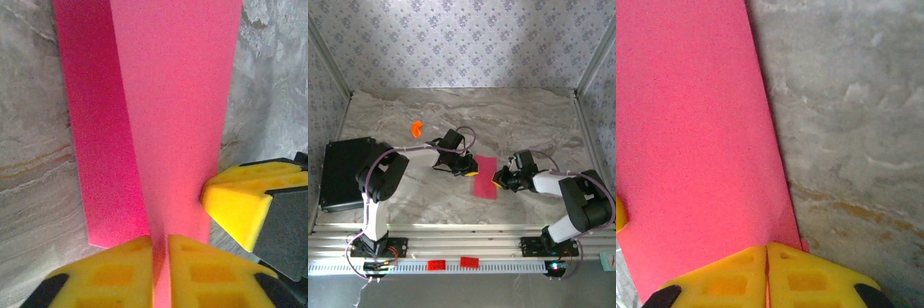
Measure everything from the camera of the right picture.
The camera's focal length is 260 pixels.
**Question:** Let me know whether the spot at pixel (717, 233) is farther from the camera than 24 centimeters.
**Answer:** No.

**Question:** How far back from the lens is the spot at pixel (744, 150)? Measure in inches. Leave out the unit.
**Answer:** 3.2

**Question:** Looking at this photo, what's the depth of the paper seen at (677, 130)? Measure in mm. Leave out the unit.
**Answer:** 94

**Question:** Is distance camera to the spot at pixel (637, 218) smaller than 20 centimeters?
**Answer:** Yes.

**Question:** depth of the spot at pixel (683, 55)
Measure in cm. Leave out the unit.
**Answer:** 8.5

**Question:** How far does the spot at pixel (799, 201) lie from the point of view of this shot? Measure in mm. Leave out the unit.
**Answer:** 77

